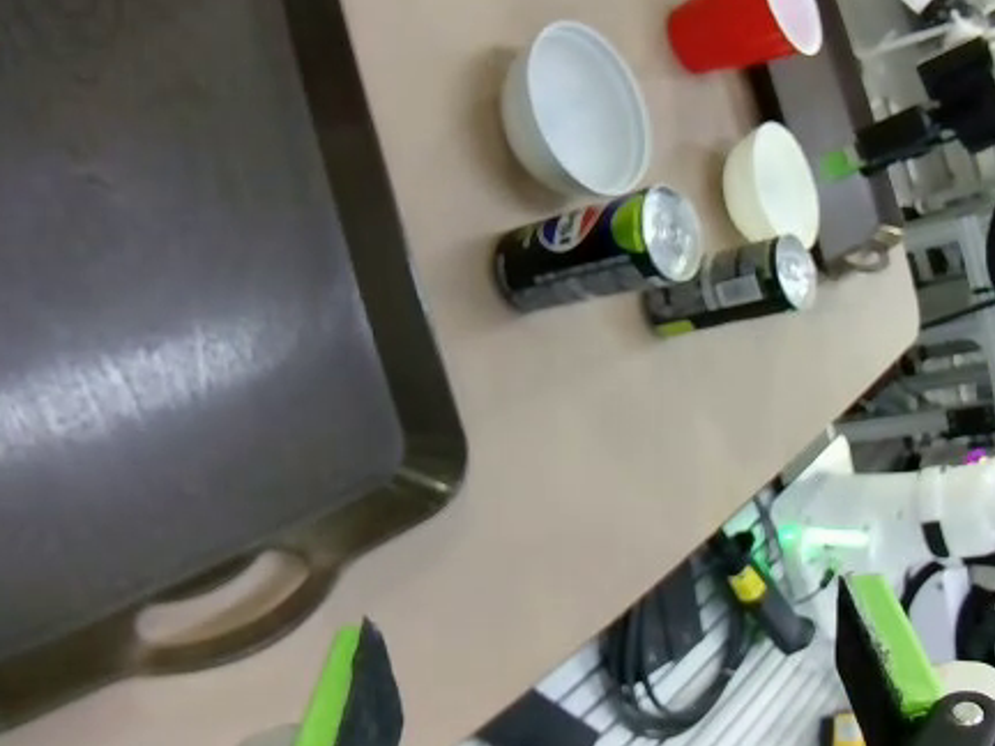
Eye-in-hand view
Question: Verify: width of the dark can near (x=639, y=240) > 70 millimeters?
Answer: no

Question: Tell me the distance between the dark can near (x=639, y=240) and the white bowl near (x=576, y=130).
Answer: 160 millimeters

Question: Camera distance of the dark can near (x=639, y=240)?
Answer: 437 millimeters

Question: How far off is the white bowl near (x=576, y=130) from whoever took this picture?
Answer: 569 millimeters

